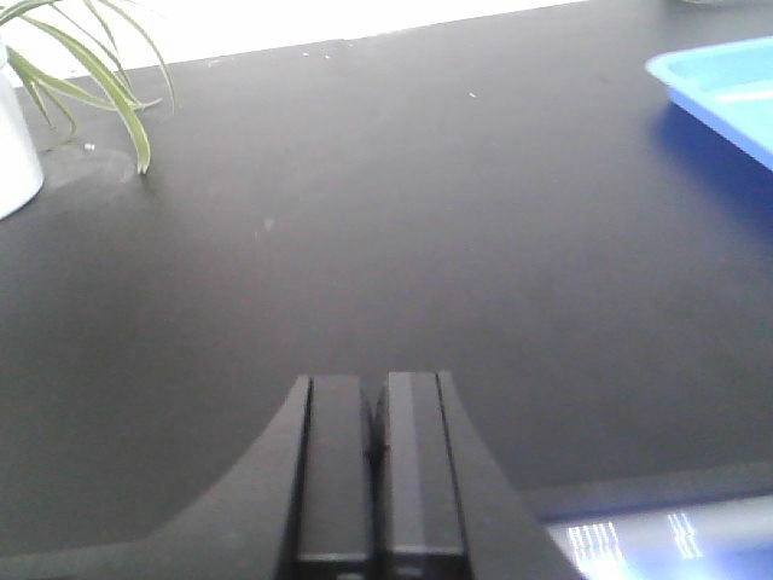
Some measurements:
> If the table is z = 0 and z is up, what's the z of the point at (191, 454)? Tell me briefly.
It's 0.000 metres up.
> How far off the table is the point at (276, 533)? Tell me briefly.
Its height is 0.159 metres.
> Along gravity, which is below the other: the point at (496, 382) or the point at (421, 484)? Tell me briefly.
The point at (496, 382) is lower.
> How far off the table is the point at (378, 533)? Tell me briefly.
It's 0.150 metres up.
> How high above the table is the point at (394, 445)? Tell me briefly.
Its height is 0.147 metres.
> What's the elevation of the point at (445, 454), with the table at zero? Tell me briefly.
It's 0.147 metres up.
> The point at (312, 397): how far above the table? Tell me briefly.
Its height is 0.144 metres.
